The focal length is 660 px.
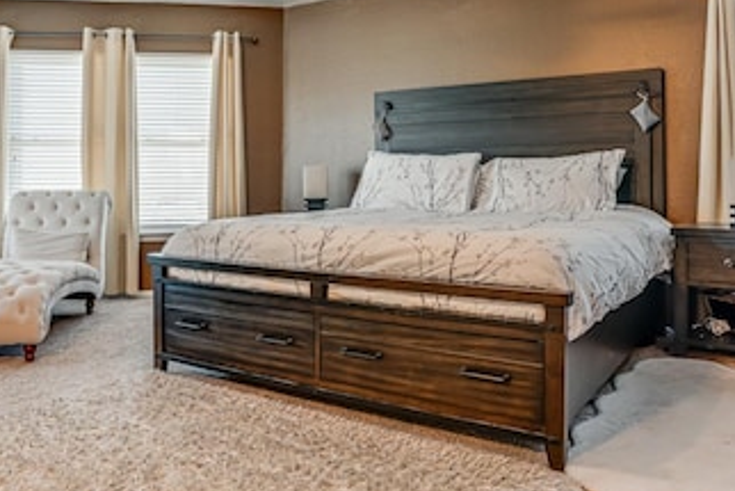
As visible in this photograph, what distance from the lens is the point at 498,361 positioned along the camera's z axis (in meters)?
2.46

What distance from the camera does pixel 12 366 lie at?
3603 mm

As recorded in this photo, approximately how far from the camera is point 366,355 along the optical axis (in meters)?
2.77

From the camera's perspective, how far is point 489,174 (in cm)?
445

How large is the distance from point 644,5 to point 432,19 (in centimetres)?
153

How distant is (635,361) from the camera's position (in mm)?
3651

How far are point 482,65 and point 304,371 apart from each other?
2.87 metres

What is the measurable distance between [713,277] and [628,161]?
1003 millimetres

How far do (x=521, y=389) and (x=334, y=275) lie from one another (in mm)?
878

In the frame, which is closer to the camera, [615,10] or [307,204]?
[615,10]

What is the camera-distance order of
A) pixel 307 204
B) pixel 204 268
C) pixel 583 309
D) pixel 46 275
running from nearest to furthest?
pixel 583 309
pixel 204 268
pixel 46 275
pixel 307 204

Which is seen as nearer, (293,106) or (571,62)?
(571,62)

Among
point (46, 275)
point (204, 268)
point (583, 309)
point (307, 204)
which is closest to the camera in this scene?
point (583, 309)

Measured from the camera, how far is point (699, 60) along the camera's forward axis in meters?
4.07

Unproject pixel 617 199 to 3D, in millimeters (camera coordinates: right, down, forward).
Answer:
(1626, -319, 4359)

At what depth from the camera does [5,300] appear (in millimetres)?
3655

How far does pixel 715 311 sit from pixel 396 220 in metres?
2.01

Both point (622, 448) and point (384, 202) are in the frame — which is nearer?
point (622, 448)

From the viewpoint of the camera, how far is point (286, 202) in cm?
590

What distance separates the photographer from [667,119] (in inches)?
166

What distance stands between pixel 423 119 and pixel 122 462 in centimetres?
341

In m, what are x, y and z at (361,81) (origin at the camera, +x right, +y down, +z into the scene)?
(-0.05, -1.38, 5.36)

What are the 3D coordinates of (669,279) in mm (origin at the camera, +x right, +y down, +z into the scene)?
(1743, 176, 3924)
